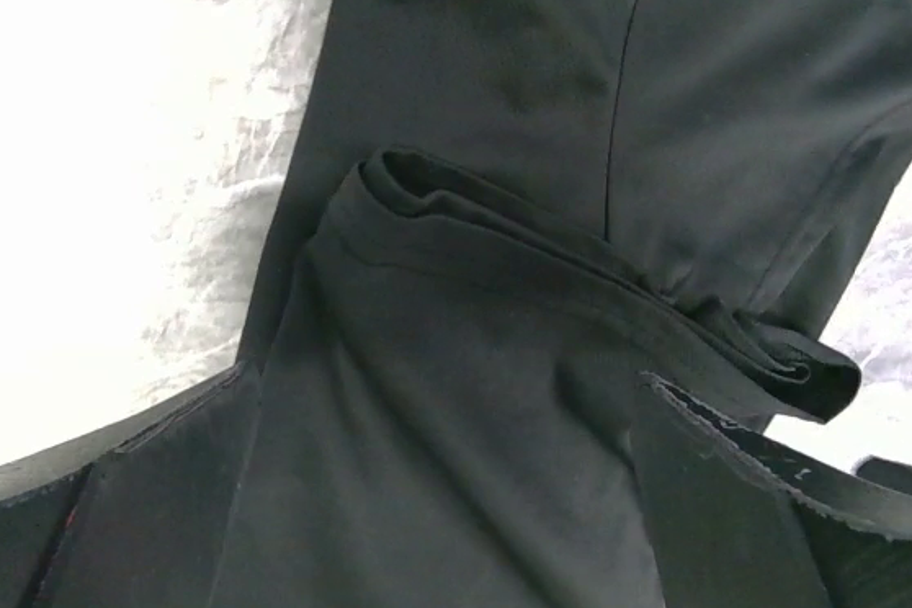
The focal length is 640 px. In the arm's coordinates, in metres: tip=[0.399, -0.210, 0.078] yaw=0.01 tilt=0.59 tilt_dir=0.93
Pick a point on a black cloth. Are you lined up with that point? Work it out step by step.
Black cloth: at (675, 111)
Going straight down, the gripper lands at: (381, 294)
Offset right in the picture ≈ 0.102 m
Offset up in the picture ≈ 0.051 m
Picture right, in the arm's axes = (cos(yaw), sin(yaw)) = (cos(0.01), sin(0.01)) = (1.000, 0.010)
Picture up, in the arm's axes = (-sin(yaw), cos(yaw)) = (-0.010, 1.000)
Move = offset right × picture right + offset up × picture up = 0.102 × (1.000, 0.010) + 0.051 × (-0.010, 1.000) = (0.101, 0.052) m
Goal = tip + move = (0.399, -0.210) + (0.101, 0.052) = (0.500, -0.158) m
Distance to move = √(0.101² + 0.052²) = 0.114 m
Lined up (within 0.02 m)? 0.114 ≥ 0.02, so no
